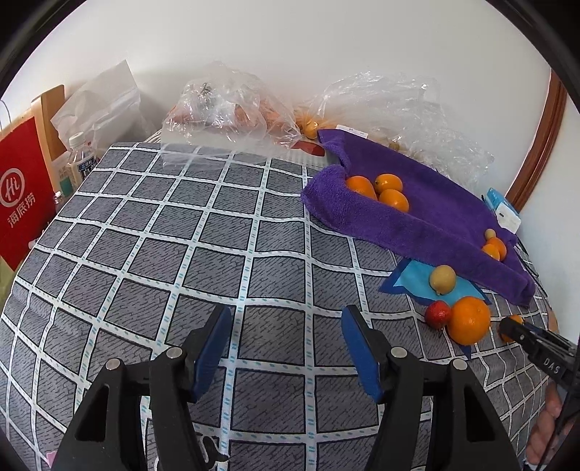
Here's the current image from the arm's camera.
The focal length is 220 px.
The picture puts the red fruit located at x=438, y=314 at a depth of 13.6cm.
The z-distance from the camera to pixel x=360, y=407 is 9.7cm.
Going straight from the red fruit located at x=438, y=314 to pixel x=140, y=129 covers 55.3cm.
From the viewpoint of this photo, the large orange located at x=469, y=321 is 12.1cm away.
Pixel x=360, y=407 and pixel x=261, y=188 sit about 19.6cm from each other.
